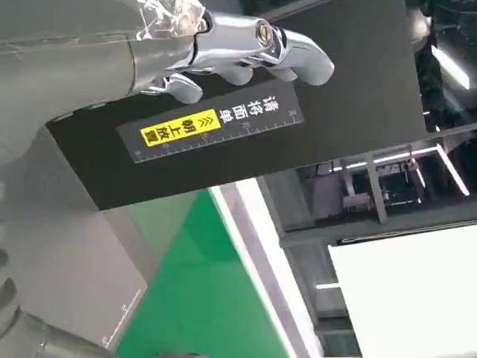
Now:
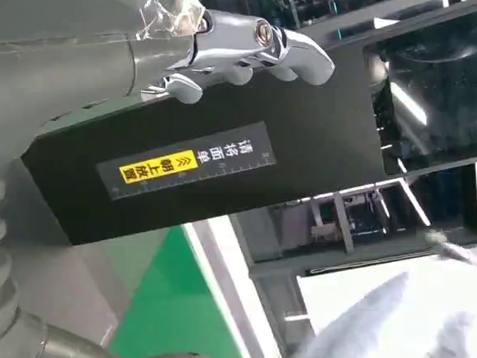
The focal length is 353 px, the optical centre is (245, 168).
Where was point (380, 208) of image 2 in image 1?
[416, 178]
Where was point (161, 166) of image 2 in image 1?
[182, 127]
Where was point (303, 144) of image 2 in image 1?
[334, 99]
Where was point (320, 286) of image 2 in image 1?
[351, 255]
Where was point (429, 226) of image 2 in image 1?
[468, 196]
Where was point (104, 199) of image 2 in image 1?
[127, 162]
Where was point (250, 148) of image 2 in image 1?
[275, 105]
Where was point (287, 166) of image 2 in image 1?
[316, 123]
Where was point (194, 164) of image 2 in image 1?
[217, 124]
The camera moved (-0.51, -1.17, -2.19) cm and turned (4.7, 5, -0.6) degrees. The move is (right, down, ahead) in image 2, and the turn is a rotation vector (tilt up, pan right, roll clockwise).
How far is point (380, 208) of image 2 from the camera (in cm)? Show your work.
Same point in image 1: (416, 178)
Lens distortion: small
Without the rotation = (416, 178) rotated by (-4.7, -5, 0.6) degrees = (380, 208)
Parallax in x = 380 - 380 = 0 px, too small to triangulate
Estimated depth ~ 292.4 cm
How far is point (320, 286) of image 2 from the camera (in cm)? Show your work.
Same point in image 1: (351, 255)
Lens distortion: small
Without the rotation = (351, 255) rotated by (-4.7, -5, 0.6) degrees = (319, 285)
Parallax in x = 319 - 320 = -1 px, too small to triangulate
Estimated depth ~ 297.4 cm
